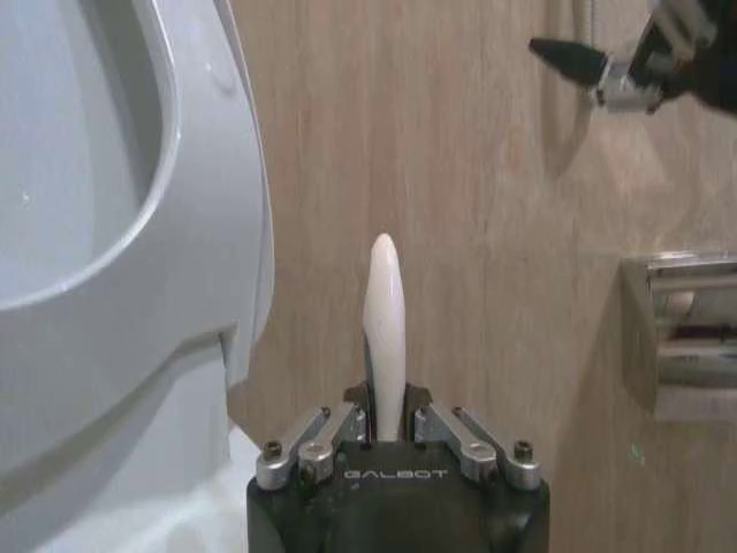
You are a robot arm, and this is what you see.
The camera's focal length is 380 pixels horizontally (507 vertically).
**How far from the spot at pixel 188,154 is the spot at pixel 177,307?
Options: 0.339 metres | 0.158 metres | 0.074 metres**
0.074 metres

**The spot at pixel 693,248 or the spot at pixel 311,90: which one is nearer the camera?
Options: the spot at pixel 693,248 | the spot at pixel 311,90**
the spot at pixel 693,248

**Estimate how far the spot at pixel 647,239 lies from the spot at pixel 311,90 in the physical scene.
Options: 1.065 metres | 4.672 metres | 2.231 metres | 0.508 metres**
0.508 metres

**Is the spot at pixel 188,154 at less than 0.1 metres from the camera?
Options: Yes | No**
No

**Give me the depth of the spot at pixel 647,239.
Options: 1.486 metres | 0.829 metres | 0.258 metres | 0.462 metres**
0.462 metres

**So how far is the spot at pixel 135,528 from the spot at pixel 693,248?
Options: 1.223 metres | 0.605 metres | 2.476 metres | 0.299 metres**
0.605 metres

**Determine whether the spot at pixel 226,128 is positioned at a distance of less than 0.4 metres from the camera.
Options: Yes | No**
Yes

